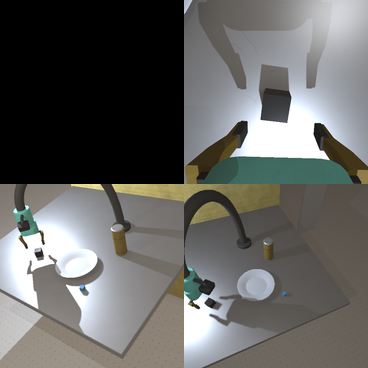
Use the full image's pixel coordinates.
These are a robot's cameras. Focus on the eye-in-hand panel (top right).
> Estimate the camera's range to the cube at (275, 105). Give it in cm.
16.6
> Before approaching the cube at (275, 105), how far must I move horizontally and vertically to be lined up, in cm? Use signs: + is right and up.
[-0.6, +2.1]
